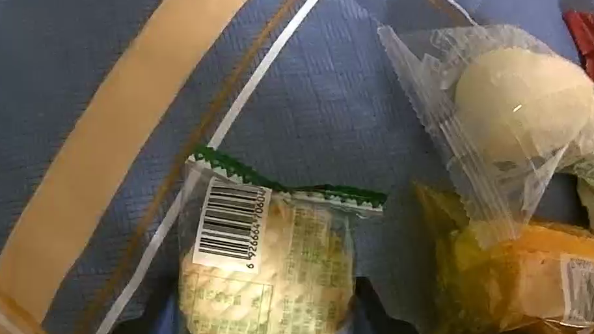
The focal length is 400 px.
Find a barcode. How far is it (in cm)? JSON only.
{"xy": [231, 226], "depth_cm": 10.9}
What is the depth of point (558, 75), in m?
0.099
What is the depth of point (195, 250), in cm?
10.7
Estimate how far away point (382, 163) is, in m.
0.137
